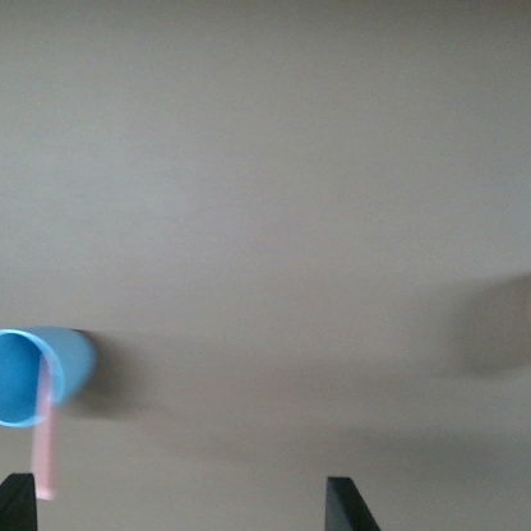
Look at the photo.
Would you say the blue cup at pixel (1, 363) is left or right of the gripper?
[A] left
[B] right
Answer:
A
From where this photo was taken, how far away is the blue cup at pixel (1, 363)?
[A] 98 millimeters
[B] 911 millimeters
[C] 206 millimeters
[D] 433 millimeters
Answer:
D
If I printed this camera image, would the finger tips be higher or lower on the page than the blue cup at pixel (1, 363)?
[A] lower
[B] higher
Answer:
A
